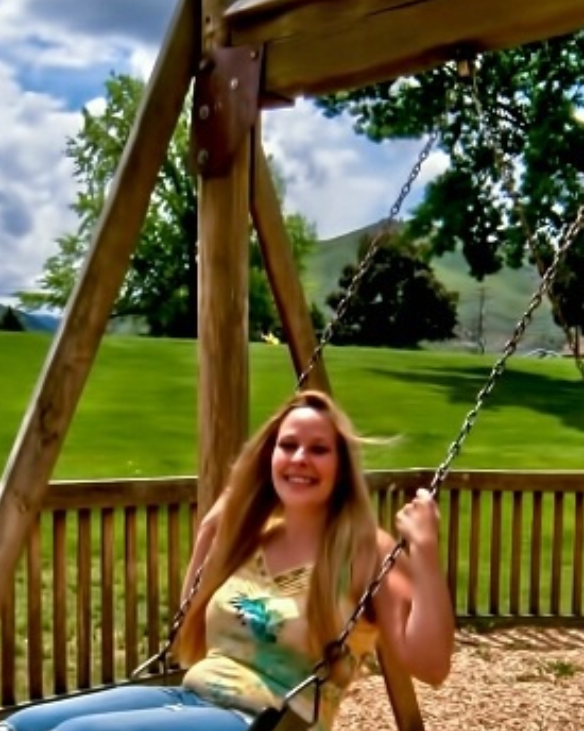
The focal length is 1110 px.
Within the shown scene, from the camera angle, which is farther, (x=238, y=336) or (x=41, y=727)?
(x=238, y=336)

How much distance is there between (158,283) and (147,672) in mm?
35598

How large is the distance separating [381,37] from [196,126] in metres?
0.72

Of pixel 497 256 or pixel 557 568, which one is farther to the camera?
pixel 497 256

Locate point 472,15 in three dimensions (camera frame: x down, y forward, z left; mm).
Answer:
(-947, 3083, -492)

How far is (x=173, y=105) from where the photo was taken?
3.49 m

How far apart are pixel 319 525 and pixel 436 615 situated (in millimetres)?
409

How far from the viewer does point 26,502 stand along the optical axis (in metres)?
3.05

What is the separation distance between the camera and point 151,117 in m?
3.41

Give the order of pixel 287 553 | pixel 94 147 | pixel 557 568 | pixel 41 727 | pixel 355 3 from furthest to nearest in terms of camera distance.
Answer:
1. pixel 94 147
2. pixel 557 568
3. pixel 355 3
4. pixel 287 553
5. pixel 41 727

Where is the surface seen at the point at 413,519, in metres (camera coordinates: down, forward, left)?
(0.36, 2.58, -0.28)

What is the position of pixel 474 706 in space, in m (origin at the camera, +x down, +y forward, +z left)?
(1.63, 5.19, -0.87)

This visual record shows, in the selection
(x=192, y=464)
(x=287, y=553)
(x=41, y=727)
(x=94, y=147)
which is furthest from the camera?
(x=94, y=147)

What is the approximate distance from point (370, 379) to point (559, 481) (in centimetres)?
1630

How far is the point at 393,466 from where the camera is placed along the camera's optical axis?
14.7 metres

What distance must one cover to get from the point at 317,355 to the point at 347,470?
0.89 m

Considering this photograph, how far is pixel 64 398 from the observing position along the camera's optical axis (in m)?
3.15

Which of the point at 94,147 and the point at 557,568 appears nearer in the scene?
the point at 557,568

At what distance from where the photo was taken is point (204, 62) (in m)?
3.57

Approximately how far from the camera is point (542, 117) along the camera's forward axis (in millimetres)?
19402

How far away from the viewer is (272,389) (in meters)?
24.1

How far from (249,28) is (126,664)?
3387 millimetres

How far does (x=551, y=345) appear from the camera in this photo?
3.83 meters
